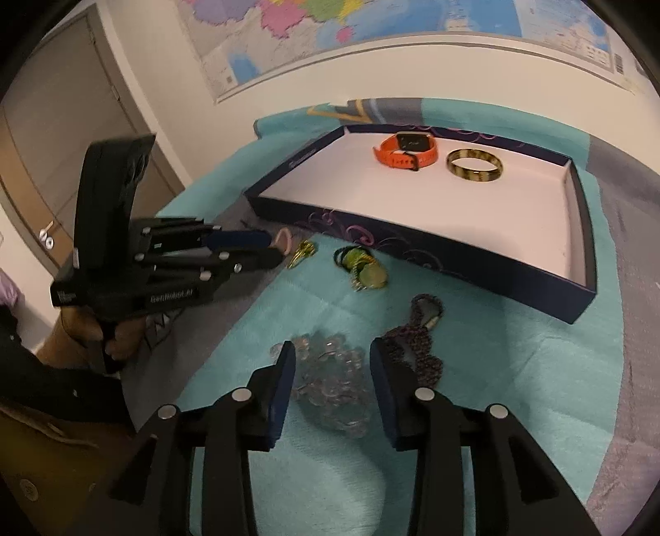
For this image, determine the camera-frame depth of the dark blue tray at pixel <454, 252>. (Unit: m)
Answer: ~0.127m
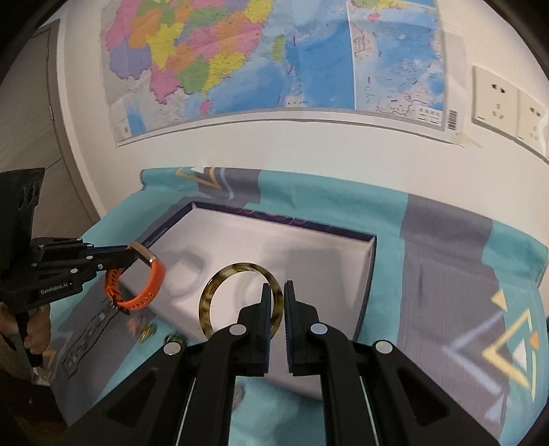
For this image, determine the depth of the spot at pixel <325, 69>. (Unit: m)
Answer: ~0.218m
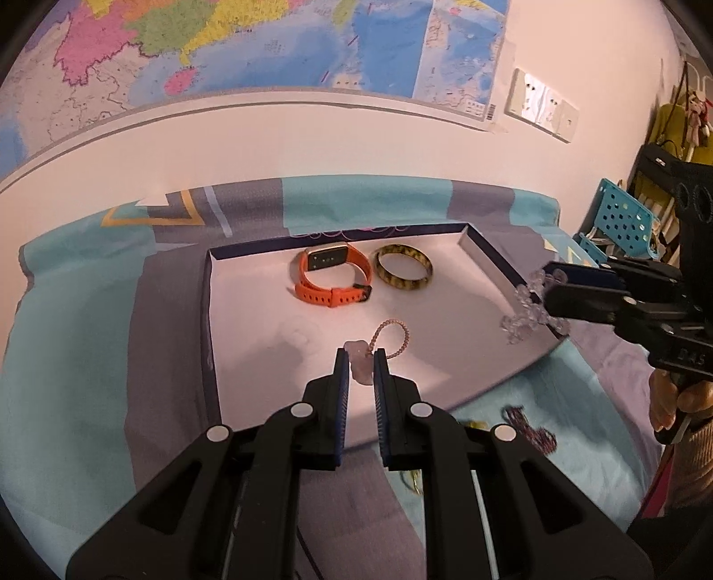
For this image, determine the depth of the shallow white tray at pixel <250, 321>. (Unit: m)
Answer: ~0.205m
